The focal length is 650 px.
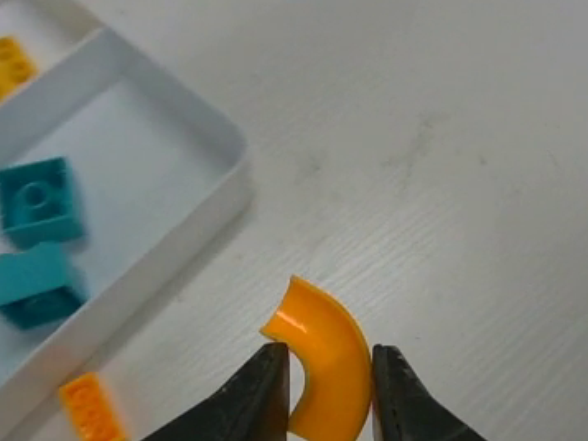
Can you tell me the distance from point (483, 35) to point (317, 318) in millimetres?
270

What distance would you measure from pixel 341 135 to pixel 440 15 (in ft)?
0.333

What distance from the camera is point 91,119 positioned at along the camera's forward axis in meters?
0.339

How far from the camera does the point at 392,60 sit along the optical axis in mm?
360

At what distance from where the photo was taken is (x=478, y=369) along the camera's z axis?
281 mm

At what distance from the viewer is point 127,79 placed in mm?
348

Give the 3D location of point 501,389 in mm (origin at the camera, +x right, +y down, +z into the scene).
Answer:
(93, 76, 277)

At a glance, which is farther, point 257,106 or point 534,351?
point 257,106

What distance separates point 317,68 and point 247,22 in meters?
0.048

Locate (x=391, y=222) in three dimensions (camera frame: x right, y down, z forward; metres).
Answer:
(0.048, 0.001, 0.315)

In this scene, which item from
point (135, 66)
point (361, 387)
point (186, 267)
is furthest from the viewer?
point (135, 66)

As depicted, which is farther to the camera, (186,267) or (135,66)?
(135,66)

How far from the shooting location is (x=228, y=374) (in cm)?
28.3

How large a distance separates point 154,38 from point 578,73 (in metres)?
0.235

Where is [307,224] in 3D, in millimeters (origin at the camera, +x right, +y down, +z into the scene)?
(7, 2, 315)

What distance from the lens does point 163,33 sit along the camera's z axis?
1.204ft

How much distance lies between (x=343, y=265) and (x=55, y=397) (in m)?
0.138

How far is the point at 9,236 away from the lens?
0.289 meters

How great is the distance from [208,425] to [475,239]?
240mm

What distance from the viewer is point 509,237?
1.020ft

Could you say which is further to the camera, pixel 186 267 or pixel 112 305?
pixel 186 267

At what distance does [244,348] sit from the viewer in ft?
0.944

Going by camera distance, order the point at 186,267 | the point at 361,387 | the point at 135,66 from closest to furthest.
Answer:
the point at 361,387, the point at 186,267, the point at 135,66
